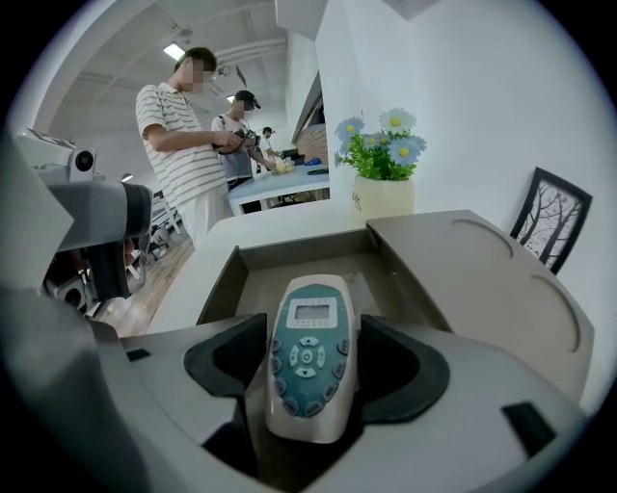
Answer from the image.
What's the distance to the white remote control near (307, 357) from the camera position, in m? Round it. 0.07
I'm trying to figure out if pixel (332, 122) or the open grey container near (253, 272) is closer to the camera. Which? open grey container near (253, 272)
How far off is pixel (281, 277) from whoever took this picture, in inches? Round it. 6
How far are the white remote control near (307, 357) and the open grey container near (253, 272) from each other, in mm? 129
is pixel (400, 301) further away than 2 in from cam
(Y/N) Y.
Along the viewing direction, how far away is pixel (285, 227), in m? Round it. 0.27
